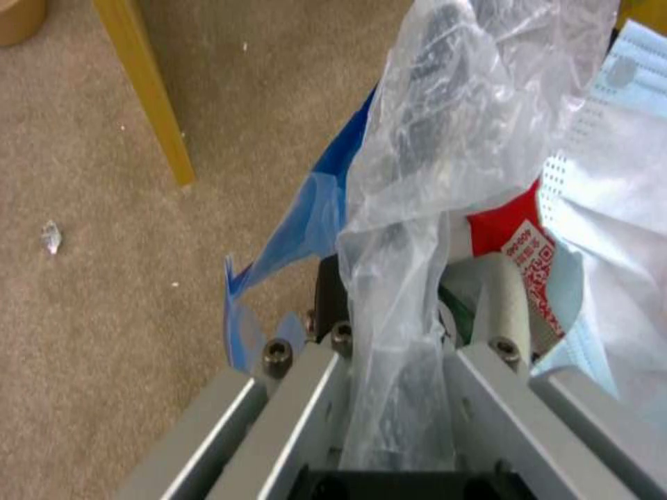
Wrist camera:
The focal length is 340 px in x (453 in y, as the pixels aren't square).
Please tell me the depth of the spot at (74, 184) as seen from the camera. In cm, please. Approximately 48.7 centimetres.
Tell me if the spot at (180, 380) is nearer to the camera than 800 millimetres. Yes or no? yes
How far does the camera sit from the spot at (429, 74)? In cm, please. 10.6 centimetres.
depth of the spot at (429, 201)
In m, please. I'd estimate 0.100 metres.
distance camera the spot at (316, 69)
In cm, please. That's 60.8 centimetres.
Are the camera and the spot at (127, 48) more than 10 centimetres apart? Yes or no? yes
